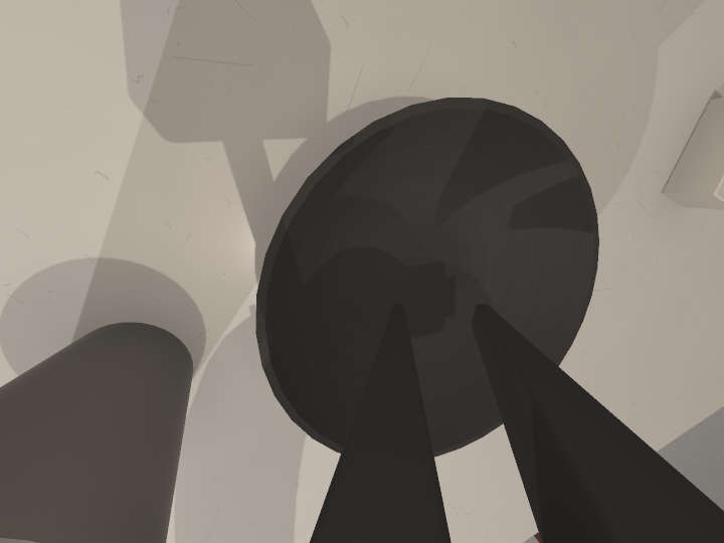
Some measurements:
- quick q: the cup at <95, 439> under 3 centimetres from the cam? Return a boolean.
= False
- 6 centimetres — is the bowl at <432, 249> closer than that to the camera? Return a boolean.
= False
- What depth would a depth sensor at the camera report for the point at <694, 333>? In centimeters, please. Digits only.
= 26.4
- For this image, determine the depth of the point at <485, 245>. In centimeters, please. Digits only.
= 16.0
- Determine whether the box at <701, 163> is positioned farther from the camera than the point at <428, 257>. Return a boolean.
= True
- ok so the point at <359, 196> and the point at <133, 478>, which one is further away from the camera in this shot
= point at <359, 196>
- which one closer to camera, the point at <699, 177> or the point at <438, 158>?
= point at <438, 158>
